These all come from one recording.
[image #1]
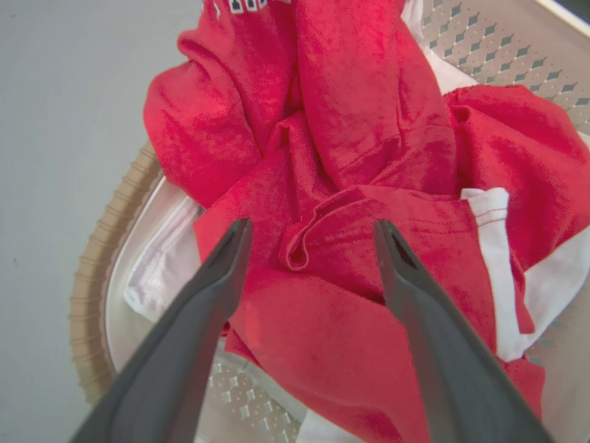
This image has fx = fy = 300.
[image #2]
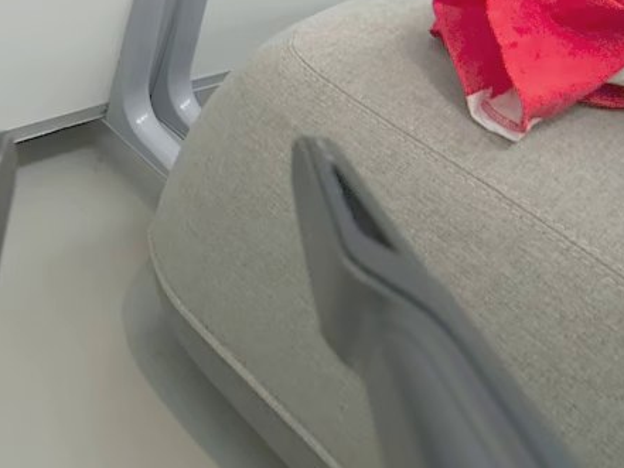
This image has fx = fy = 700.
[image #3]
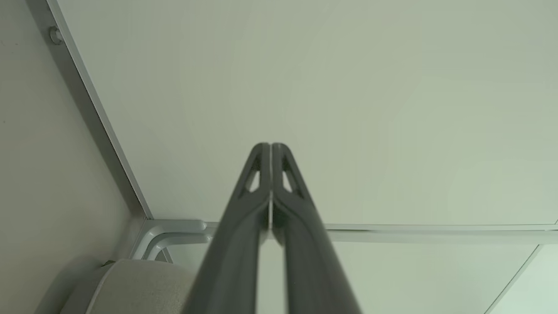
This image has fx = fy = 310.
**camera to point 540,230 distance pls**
83 cm

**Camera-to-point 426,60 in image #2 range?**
46 cm

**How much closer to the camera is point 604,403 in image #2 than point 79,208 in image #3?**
32 cm

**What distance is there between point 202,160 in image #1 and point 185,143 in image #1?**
1 cm

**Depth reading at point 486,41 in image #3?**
53 cm

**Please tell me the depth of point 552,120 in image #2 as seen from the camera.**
45 cm

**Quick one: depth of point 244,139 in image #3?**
72 cm

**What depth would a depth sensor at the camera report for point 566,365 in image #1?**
15 cm

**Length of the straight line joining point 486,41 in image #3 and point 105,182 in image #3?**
93 cm

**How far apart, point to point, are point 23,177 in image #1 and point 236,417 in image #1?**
31 cm

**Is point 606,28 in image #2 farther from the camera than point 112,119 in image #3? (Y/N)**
N

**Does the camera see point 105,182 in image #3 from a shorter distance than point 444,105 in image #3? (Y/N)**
N

